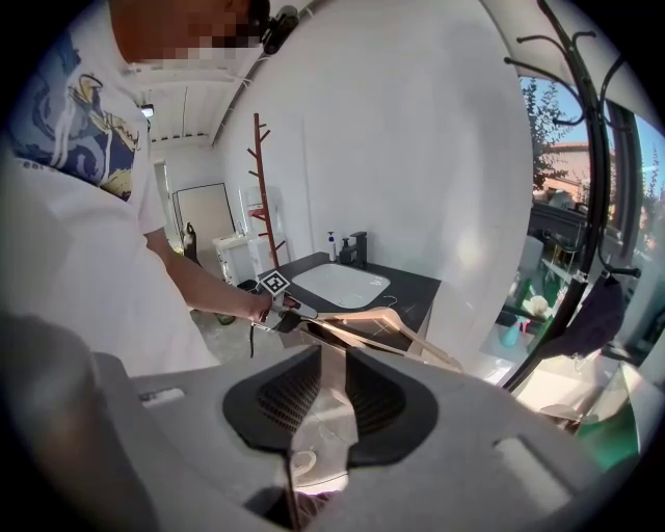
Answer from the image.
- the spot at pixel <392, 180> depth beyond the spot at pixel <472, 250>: 11.9 centimeters
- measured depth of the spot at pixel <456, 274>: 56.4 centimeters
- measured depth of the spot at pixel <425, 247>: 62.5 centimeters
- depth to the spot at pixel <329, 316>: 47.2 centimeters
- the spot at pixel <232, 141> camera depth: 163.7 centimeters
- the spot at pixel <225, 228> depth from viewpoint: 250.2 centimeters
